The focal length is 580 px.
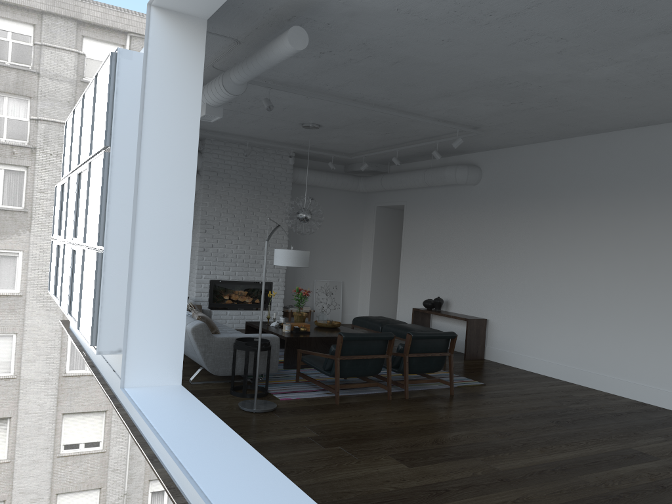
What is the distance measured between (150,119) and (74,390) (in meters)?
13.4

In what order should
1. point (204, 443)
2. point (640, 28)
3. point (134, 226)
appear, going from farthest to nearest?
point (640, 28)
point (134, 226)
point (204, 443)

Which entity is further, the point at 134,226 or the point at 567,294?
the point at 567,294

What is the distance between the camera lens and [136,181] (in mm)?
3445

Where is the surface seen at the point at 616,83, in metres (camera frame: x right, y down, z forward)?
(2.59, -1.56, 5.38)

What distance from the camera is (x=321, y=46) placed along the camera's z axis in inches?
195

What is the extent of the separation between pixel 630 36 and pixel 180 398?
402 centimetres

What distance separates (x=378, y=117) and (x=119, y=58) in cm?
367

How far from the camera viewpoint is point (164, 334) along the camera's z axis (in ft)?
11.7

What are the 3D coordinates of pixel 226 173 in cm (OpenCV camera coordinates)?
(-188, -134, 996)

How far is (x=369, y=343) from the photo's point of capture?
233 inches

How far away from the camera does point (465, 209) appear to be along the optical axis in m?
9.49

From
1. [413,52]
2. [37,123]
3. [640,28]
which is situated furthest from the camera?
[37,123]

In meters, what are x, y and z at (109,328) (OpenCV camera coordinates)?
(-1.75, 0.59, 4.51)

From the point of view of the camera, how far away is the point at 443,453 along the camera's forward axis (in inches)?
176

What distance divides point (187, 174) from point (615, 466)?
381 centimetres

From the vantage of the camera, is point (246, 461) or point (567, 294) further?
point (567, 294)

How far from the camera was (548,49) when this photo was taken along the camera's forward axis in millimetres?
4662

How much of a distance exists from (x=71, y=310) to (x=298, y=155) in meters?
5.18

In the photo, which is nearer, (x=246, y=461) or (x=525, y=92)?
(x=246, y=461)

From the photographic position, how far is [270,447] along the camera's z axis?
432cm

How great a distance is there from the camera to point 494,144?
8616mm

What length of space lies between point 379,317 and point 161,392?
6.19 meters
